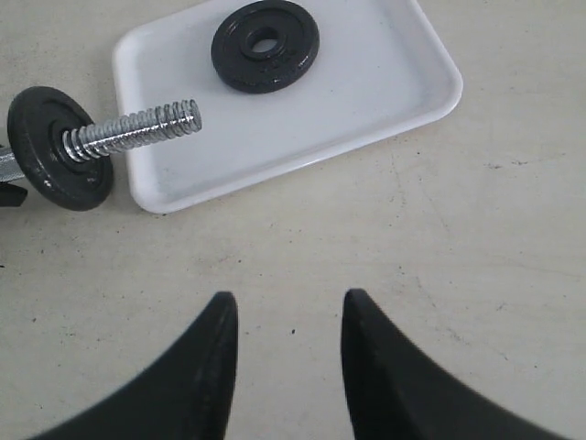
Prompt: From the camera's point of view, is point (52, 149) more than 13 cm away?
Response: Yes

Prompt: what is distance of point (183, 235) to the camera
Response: 33.7 cm

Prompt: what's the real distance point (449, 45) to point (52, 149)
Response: 29.9 cm

